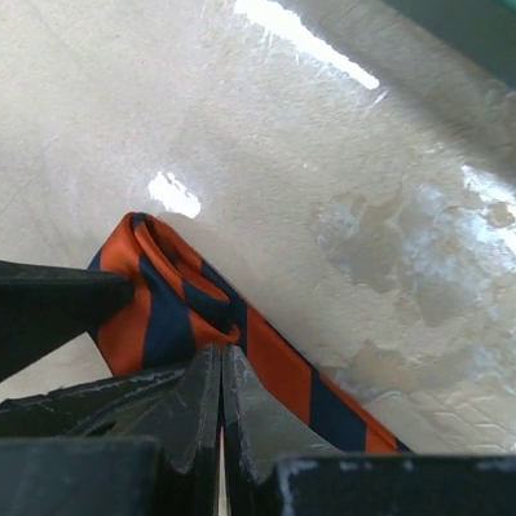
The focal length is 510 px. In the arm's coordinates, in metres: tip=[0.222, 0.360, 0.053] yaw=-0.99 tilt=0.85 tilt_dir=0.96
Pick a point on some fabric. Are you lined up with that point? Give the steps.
Fabric: pixel (185, 309)
Where the gripper would land if lowered straight down: (260, 336)
Error right in the image ≈ -0.020 m
Error up in the image ≈ 0.011 m
Image right, in the arm's axes = (cos(yaw), sin(yaw)) = (cos(-0.99), sin(-0.99)) = (0.549, -0.836)
Image up, in the arm's axes = (-sin(yaw), cos(yaw)) = (0.836, 0.549)
Move = error right × image right + error up × image up = -0.020 × (0.549, -0.836) + 0.011 × (0.836, 0.549) = (-0.002, 0.023) m
Goal = tip + move = (0.222, 0.360) + (-0.002, 0.023) = (0.220, 0.383) m
Length of the move = √((-0.002)² + 0.023²) = 0.023 m
Lined up (within 0.02 m)? 0.023 ≥ 0.02, so no
